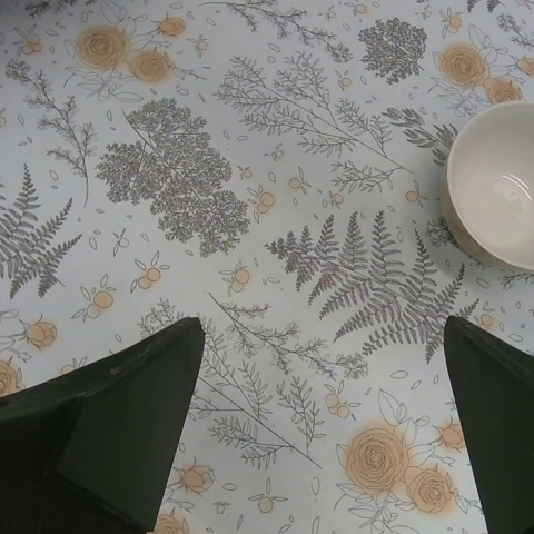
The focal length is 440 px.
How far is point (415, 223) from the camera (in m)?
0.33
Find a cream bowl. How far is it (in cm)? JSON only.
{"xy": [532, 191], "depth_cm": 33.4}
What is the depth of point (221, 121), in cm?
32.9
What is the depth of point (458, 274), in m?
0.32
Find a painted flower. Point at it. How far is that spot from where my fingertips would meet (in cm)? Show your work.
Where the fingertips would meet: pixel (322, 328), depth ≈ 14.9 cm
Painted flower: pixel (101, 45), depth ≈ 33.4 cm
Ahead = object depth - fingertip depth = 33.4 - 14.9 = 18.5 cm
Right of the fingertips ≈ -17.2 cm
Down from the fingertips ≈ -19.5 cm
Distance = √(ahead² + right² + down²) = √(18.5² + (-17.2)² + (-19.5)²) = 31.9 cm
